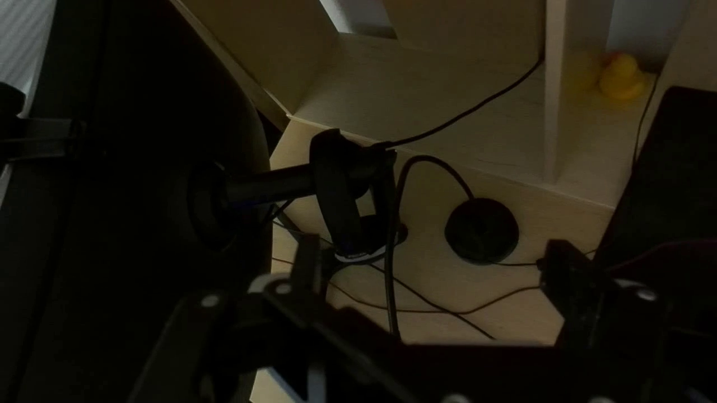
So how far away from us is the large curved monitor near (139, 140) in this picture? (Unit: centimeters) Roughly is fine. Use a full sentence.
The range from the camera to the large curved monitor near (139, 140) is 47 cm.
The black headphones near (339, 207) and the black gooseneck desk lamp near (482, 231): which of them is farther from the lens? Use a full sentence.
Of the black headphones near (339, 207) and the black gooseneck desk lamp near (482, 231), the more distant from the viewpoint is the black gooseneck desk lamp.
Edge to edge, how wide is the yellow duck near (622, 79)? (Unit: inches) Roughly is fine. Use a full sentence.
The span of the yellow duck near (622, 79) from edge to edge is 3 in.
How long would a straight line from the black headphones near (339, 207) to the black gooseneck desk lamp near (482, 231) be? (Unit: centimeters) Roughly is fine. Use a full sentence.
A straight line from the black headphones near (339, 207) to the black gooseneck desk lamp near (482, 231) would be 31 cm long.
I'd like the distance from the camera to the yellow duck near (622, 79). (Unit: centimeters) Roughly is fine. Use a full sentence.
Measured from the camera, the yellow duck near (622, 79) is 70 cm away.
